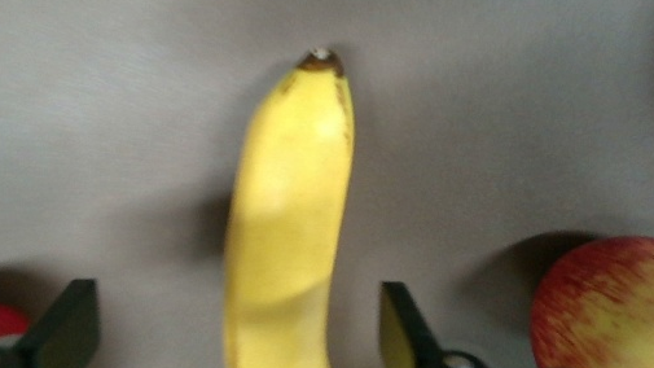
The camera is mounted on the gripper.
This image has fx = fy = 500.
1. Before approaching the apple at (606, 303), how far must I move horizontally and vertically to be lined up? (Unit: cm) Reply in plain English.
You point straight at the apple at (606, 303) after moving 11.4 centimeters right and 0.7 centimeters up.
2. Which direction and how far sideways to align the fingertips with the banana at (295, 161)? (Unit: cm) Reply in plain English.
Measured sideways from the fingers, the position of the banana at (295, 161) is 1.8 centimeters right.
3. State the up/down offset of the banana at (295, 161) from the gripper's pointing line in the gripper's frame. (Unit: cm) Reply in plain English.
The up/down move of the end effector in its own frame that lines it up with the banana at (295, 161) is 5.0 centimeters up.
